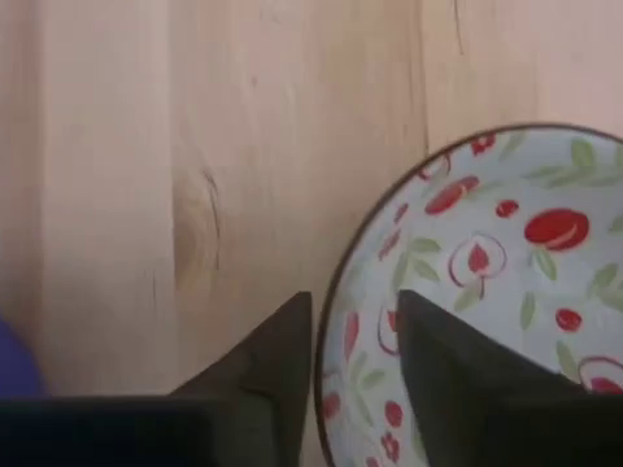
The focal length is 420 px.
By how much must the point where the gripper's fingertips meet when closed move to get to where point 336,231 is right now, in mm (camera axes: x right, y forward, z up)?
(-3, 40, 20)

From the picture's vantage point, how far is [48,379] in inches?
5.34

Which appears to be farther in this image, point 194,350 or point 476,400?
point 194,350

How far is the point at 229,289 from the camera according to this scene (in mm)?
143

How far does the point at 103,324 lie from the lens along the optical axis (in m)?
0.138

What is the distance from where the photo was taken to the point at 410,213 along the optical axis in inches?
4.88

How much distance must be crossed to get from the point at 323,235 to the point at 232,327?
0.044 metres

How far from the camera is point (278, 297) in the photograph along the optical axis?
145 millimetres

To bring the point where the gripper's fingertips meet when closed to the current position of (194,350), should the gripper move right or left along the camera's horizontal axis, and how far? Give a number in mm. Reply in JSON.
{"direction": "left", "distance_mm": 51}

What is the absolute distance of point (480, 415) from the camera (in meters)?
0.063

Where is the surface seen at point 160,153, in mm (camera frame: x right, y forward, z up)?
(-50, 143, 27)

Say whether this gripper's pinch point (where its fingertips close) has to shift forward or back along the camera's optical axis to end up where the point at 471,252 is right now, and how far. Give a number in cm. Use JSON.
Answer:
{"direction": "forward", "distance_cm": 2.5}

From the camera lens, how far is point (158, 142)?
143 mm

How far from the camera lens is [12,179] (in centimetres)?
13.7

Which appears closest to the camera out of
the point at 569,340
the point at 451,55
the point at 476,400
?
the point at 476,400

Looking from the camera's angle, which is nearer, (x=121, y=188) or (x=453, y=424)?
(x=453, y=424)

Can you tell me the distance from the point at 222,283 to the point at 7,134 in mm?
84

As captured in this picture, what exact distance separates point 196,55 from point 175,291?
0.080m

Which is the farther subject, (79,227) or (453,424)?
(79,227)

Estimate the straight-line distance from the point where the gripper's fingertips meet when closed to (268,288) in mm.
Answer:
45

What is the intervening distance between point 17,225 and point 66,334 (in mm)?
38

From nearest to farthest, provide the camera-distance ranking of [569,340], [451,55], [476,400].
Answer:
[476,400]
[569,340]
[451,55]

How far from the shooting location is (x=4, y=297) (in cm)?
13.5

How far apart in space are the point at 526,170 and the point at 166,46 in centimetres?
12.3

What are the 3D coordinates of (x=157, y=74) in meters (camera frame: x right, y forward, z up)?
(-0.052, 0.144, 0.053)

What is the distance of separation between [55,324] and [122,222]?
39 mm

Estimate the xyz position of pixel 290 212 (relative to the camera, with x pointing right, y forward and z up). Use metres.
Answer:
(-0.007, 0.147, 0.007)
